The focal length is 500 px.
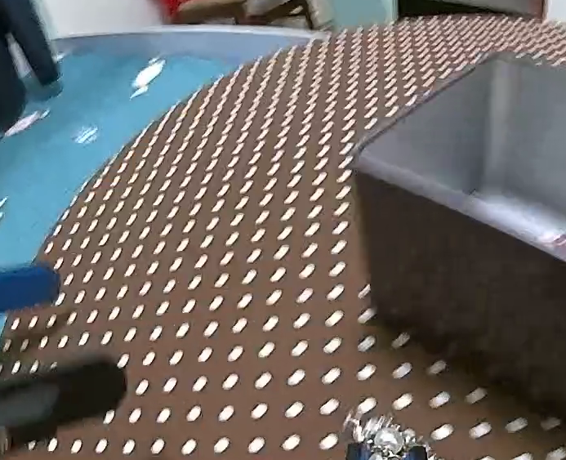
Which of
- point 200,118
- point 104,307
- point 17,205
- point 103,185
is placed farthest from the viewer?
point 17,205

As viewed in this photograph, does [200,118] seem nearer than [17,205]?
Yes

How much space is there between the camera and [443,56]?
32.4cm

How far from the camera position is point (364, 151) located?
0.14 metres

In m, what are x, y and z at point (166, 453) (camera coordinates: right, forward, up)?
(-0.041, 0.152, -0.071)

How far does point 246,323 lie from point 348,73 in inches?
7.86

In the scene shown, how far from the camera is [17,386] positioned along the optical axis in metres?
0.11

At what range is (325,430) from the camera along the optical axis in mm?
147

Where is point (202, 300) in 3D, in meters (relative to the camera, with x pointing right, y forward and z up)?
(-0.032, 0.198, -0.027)

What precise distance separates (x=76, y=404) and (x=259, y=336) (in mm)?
76

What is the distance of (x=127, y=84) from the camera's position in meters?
1.09

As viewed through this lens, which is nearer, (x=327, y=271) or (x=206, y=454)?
(x=206, y=454)

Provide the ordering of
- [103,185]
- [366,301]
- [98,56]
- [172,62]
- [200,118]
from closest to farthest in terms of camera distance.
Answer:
[366,301] < [103,185] < [200,118] < [172,62] < [98,56]

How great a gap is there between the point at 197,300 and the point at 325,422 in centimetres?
7.6

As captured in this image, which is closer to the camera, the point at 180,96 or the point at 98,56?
the point at 180,96

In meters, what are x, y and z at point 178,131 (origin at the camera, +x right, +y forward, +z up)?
(-0.066, 0.306, 0.062)

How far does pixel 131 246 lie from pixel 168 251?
0.89 inches

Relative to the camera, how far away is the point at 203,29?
40.11 inches

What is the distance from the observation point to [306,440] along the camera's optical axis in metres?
0.14

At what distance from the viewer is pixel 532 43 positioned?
13.01 inches

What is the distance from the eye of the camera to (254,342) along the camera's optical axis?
0.18 m

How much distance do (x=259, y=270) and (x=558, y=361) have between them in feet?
0.40

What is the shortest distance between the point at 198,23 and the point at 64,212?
1.61 meters
